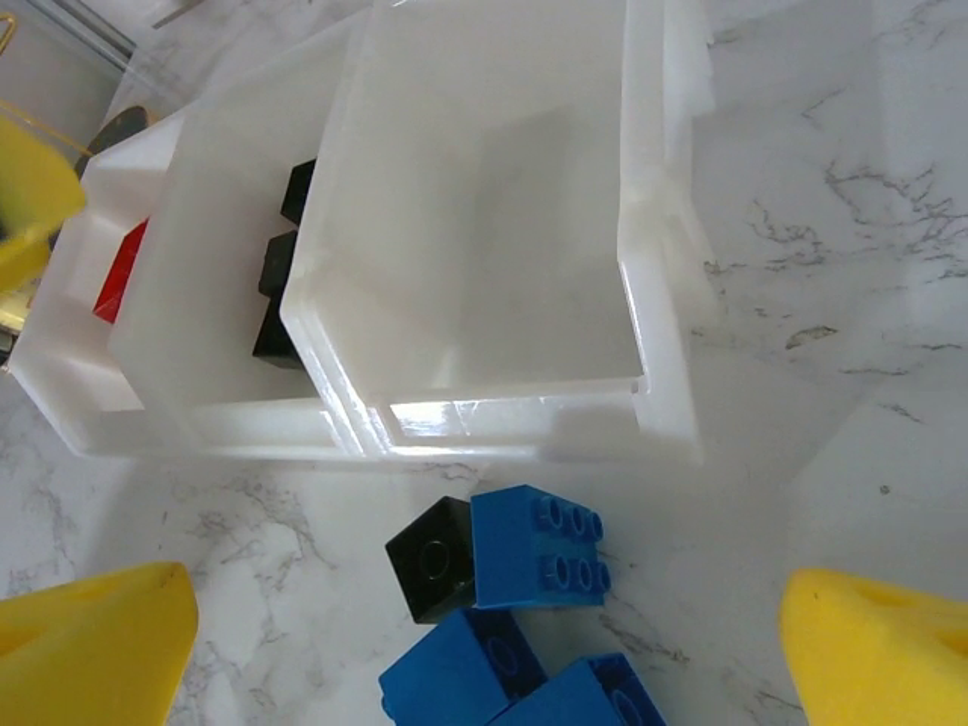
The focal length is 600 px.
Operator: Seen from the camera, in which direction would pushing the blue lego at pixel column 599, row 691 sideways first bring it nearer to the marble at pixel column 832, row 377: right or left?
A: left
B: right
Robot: B
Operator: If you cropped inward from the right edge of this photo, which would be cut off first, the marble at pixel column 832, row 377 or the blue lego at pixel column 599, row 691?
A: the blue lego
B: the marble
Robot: B
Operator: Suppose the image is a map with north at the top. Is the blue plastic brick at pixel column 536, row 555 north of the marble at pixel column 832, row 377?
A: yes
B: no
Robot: B
